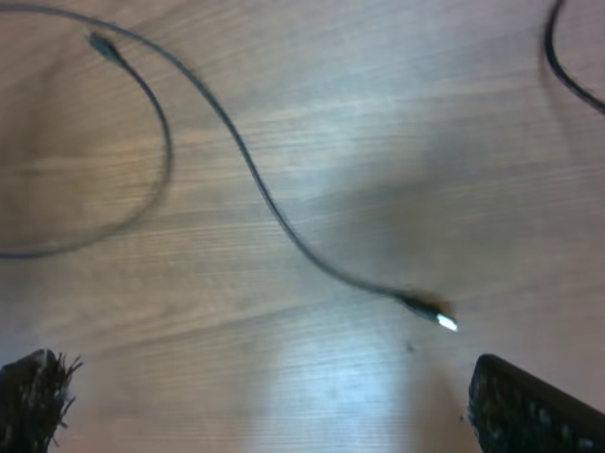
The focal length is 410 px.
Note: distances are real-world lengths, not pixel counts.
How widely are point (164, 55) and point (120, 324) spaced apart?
0.262m

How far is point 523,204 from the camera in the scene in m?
0.320

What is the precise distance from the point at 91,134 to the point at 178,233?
0.123 meters

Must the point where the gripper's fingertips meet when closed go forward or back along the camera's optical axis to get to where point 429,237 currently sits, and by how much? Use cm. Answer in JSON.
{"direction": "forward", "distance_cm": 24.2}

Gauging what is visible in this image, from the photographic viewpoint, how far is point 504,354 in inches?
13.64

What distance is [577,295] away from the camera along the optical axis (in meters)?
0.328

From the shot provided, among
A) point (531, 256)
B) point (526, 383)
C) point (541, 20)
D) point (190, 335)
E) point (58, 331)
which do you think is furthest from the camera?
point (58, 331)

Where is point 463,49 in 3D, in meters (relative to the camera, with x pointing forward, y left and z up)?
(0.305, -0.117, 0.129)

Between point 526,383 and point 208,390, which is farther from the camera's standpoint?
point 208,390

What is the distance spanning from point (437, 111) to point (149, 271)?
29.0 centimetres

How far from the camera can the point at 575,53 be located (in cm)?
29.5

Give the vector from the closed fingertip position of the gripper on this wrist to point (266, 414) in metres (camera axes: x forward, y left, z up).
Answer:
(0.302, 0.029, -0.149)

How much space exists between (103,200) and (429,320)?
12.38 inches

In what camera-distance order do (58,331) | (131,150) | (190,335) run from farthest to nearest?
(58,331), (190,335), (131,150)

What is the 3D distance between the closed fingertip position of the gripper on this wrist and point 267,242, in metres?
0.267

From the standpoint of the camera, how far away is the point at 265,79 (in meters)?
0.331

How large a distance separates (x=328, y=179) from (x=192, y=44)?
16.0 cm

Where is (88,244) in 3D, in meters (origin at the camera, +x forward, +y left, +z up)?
(0.390, 0.212, -0.018)

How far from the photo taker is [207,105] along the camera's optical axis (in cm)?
34.3

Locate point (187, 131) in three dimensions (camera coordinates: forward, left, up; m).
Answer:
(0.351, 0.101, 0.083)

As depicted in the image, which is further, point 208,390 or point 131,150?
point 208,390

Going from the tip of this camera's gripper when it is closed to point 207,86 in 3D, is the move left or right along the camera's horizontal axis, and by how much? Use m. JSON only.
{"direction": "left", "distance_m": 0.074}

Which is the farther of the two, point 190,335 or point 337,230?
point 190,335

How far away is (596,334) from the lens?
0.332 metres

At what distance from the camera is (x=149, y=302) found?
1.288ft

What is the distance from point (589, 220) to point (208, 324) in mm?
325

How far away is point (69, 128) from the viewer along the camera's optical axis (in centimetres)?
36.8
